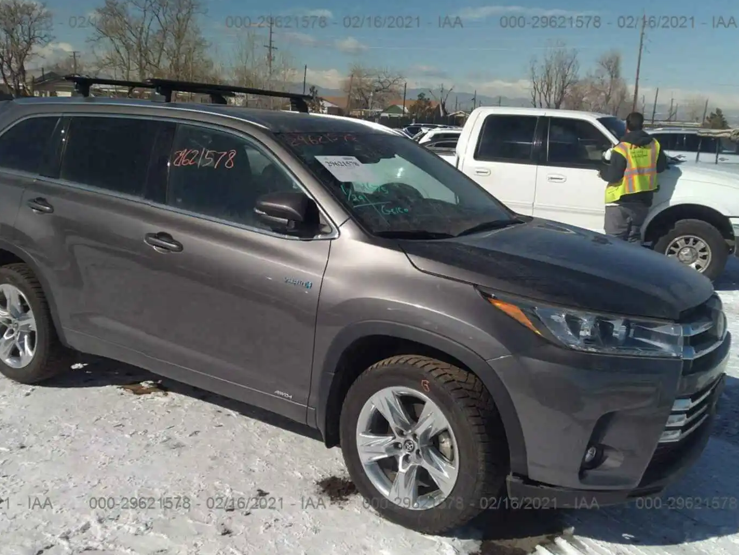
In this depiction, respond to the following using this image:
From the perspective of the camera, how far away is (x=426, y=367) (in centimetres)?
305

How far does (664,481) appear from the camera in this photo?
3004 millimetres

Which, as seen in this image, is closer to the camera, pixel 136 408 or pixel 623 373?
pixel 623 373

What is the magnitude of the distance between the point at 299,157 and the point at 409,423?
1410mm

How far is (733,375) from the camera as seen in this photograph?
5442mm

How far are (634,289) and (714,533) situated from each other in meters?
1.28

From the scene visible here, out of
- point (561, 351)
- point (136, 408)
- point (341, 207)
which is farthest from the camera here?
point (136, 408)

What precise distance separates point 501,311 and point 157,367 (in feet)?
6.56

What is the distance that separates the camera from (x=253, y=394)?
11.8ft

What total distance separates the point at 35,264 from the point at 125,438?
1233 mm

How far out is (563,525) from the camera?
3405 mm

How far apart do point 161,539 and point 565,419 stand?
5.85 feet

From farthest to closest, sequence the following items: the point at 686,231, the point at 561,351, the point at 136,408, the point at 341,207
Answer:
the point at 686,231, the point at 136,408, the point at 341,207, the point at 561,351

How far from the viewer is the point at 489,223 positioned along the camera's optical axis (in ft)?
13.0

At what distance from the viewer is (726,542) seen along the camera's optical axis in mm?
3304

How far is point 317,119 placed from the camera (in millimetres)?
4264

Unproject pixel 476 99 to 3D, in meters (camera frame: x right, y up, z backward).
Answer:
(9.19, 15.23, -62.77)

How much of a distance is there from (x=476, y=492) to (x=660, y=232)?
6.76 meters

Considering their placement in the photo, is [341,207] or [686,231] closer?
[341,207]

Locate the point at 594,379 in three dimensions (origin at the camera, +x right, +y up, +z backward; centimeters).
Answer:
(87, -40, -281)

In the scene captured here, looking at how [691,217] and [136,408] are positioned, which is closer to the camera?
[136,408]

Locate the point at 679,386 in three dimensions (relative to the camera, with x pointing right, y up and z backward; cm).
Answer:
(125, -44, -291)

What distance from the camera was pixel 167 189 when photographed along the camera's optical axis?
12.8 feet
